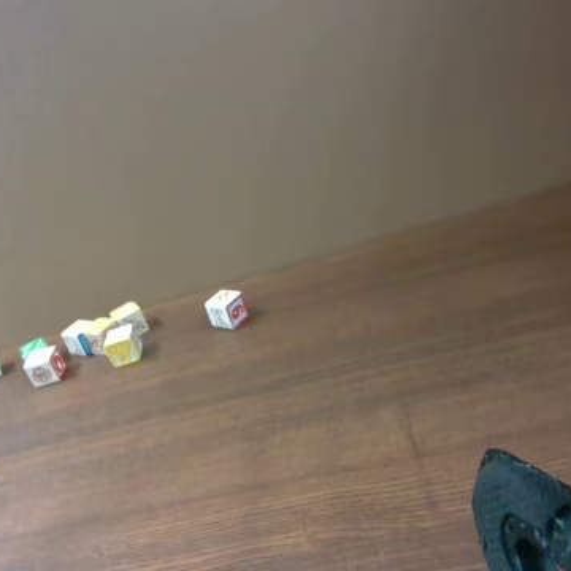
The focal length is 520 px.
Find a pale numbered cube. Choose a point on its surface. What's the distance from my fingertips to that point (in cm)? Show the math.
Where the fingertips would meet: at (225, 473), depth ≈ 9.5 cm
Pale numbered cube: at (46, 364), depth ≈ 54.6 cm
Ahead = object depth - fingertip depth = 54.6 - 9.5 = 45.1 cm
Right of the fingertips ≈ -19.1 cm
Down from the fingertips ≈ 5.0 cm
Straight-line distance = √(ahead² + right² + down²) = √(45.1² + (-19.1)² + 5.0²) = 49.2 cm
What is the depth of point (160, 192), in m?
0.61
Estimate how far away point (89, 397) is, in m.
0.51
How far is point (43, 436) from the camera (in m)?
0.47
